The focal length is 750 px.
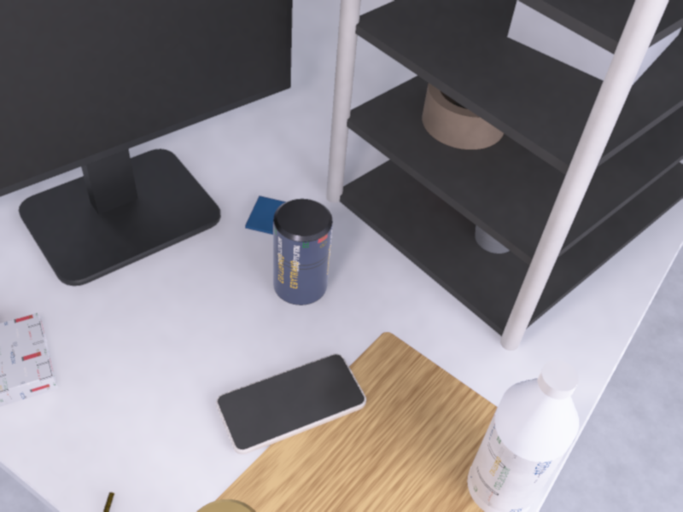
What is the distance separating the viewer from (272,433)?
2.567ft

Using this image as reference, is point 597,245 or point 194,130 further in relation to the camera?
point 194,130

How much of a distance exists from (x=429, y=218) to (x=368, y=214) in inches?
3.23

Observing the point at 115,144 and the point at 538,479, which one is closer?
the point at 538,479

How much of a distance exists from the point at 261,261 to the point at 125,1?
34.1 cm

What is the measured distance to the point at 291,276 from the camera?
0.86 meters

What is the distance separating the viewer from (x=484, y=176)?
868mm

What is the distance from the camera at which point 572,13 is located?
0.62 metres

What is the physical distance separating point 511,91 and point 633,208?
0.38 meters

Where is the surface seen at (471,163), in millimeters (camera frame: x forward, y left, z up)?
(881, -152, 108)

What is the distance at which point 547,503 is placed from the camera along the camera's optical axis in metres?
1.45

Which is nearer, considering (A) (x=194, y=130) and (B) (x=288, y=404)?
(B) (x=288, y=404)

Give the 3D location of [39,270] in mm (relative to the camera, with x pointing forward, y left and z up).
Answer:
(913, 366, -17)

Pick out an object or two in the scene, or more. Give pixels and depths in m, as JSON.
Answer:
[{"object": "bottle", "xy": [525, 440], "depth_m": 0.639}, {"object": "phone", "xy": [289, 403], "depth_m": 0.807}, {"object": "can", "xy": [301, 251], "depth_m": 0.826}, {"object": "monitor", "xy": [118, 101], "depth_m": 0.857}]

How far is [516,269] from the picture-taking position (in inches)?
37.49

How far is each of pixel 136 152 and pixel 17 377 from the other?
39.2 centimetres

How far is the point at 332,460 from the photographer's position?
0.78 m

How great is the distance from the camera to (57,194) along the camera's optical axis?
98.5 cm
